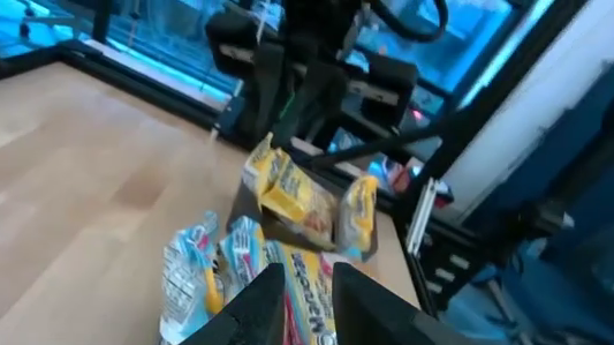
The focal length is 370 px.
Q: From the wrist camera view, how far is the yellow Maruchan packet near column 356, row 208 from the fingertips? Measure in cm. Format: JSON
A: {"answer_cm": 40.0}
